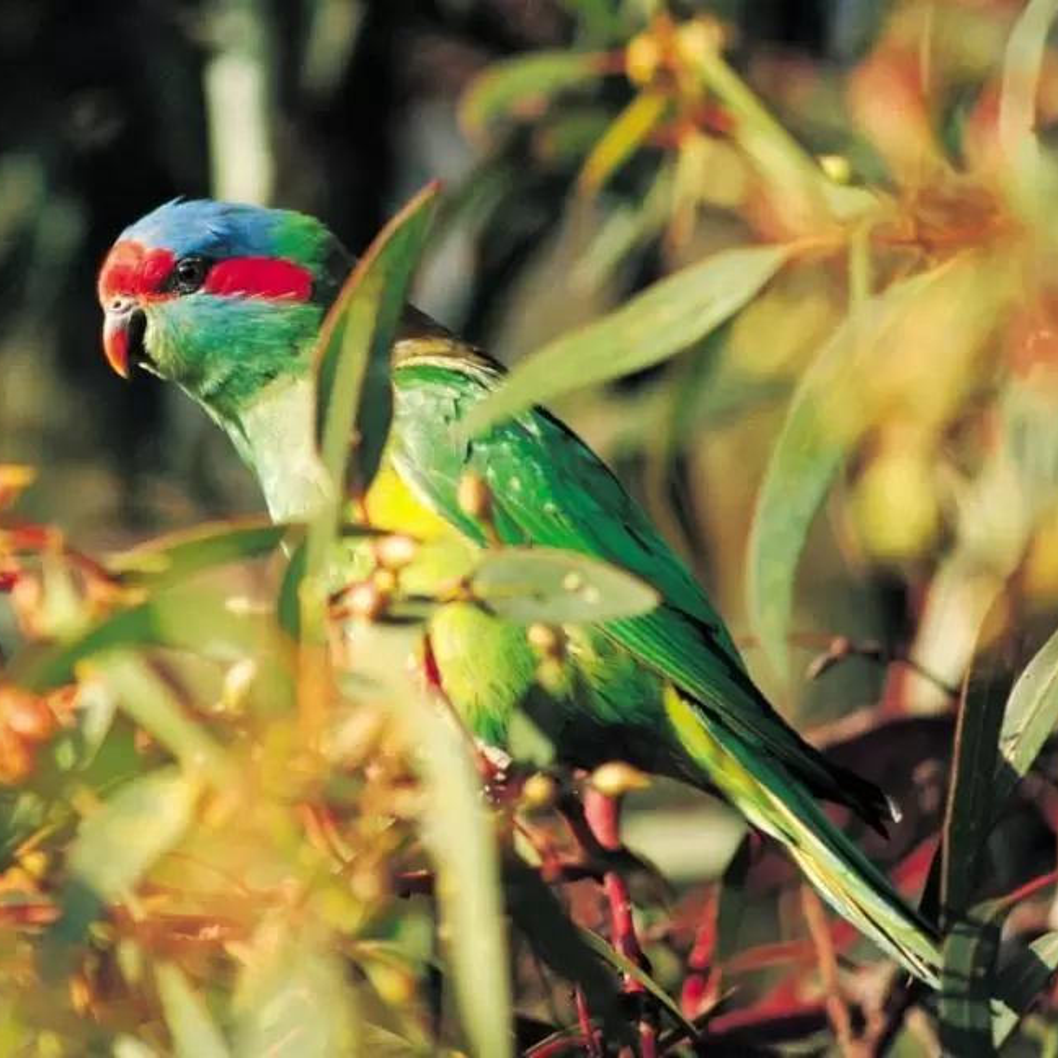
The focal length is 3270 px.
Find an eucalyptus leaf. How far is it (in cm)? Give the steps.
Pixel: (637, 333)
Opposite edges: (461, 425), (792, 248)
Span in pixels = √((792 − 461)² + (425 − 248)²) = 375 px
Real span ≈ 6.1 cm
Depth = focal length × real span / span in pixels = 3270 × 6.1 / 375 = 53.2 cm
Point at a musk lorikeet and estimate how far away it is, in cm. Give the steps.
Pixel: (536, 484)
Opposite edges: (141, 222), (937, 949)
Span in pixels = √((937 − 141)² + (949 − 222)²) = 1078 px
Real span ≈ 21.5 cm
Depth = focal length × real span / span in pixels = 3270 × 21.5 / 1078 = 65.2 cm
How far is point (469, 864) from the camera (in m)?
0.43
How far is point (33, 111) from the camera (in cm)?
91.6
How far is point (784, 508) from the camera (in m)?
0.55
